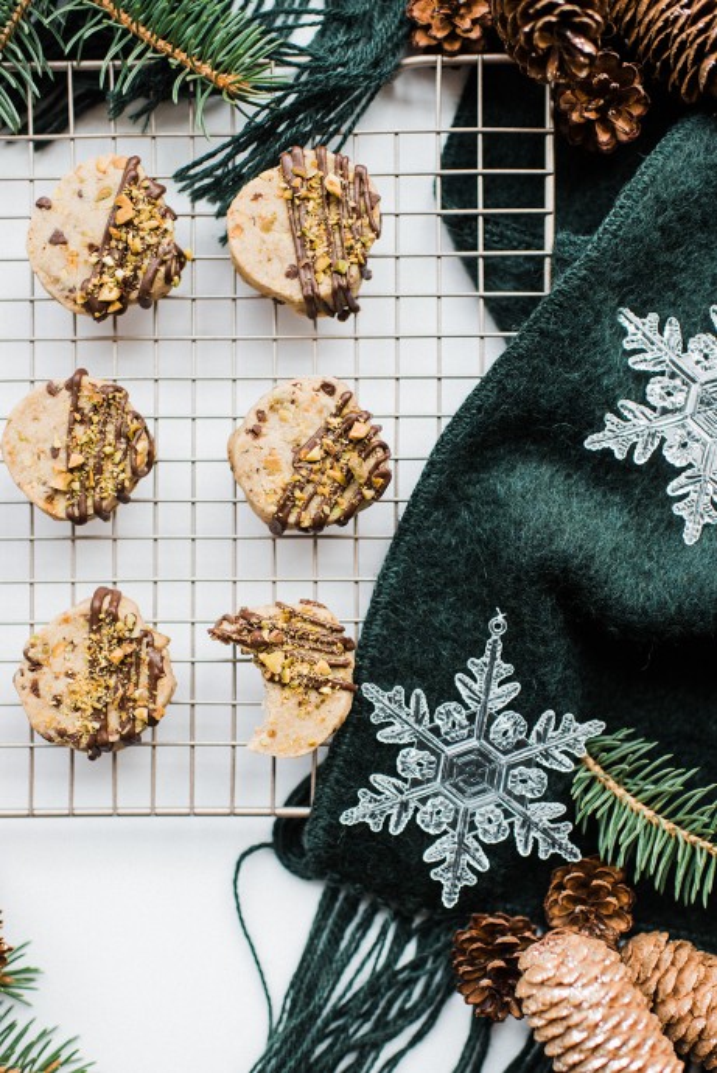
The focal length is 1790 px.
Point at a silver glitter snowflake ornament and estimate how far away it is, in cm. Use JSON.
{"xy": [472, 770], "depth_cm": 59.8}
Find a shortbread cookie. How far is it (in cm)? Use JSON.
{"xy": [95, 675], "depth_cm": 58.3}
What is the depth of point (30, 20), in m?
0.587
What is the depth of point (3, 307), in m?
0.610
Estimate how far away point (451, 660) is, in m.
0.598
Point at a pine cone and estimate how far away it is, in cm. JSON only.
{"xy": [590, 1008], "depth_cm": 56.0}
